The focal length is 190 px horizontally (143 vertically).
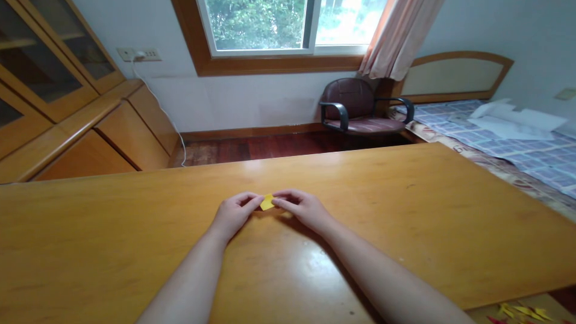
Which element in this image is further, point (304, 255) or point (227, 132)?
point (227, 132)

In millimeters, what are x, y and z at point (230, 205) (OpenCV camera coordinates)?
(-110, 111, 351)

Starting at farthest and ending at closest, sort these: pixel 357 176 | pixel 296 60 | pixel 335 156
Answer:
pixel 296 60, pixel 335 156, pixel 357 176

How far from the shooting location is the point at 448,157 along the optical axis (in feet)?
2.068

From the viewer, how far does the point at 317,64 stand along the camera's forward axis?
151.8 centimetres

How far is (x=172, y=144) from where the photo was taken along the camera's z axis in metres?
1.599

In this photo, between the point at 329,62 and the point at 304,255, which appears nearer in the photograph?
the point at 304,255

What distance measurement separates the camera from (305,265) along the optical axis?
341 millimetres

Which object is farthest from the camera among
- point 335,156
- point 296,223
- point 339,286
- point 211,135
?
point 211,135

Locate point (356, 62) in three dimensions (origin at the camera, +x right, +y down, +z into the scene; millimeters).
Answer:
(542, -1053, 1560)

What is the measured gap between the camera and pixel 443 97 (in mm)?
1780

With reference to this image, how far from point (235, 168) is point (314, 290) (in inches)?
16.44

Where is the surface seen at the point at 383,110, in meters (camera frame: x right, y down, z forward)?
(0.831, -0.597, 1.727)

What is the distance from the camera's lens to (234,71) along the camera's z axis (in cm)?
144.1

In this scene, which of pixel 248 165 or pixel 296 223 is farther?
pixel 248 165

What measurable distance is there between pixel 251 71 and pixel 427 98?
1526 millimetres

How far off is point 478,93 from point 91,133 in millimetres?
2864

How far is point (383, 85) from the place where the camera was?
1654 millimetres

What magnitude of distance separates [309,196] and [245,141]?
5.319 feet

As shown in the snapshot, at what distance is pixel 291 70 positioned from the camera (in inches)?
60.12

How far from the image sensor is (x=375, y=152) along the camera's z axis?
2.132 feet

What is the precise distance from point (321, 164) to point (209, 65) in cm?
138.1

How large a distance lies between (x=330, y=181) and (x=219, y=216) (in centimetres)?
31.6
